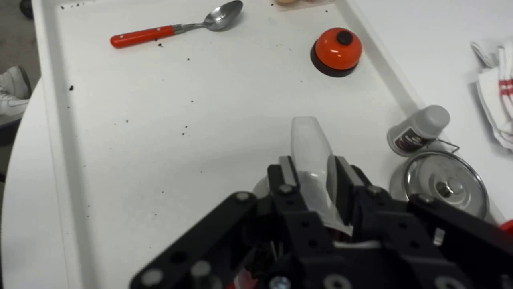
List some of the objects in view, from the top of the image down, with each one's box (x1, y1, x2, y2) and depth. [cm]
white tray: [34, 0, 424, 289]; 36.1 cm
small grey bottle: [387, 105, 450, 156]; 33.6 cm

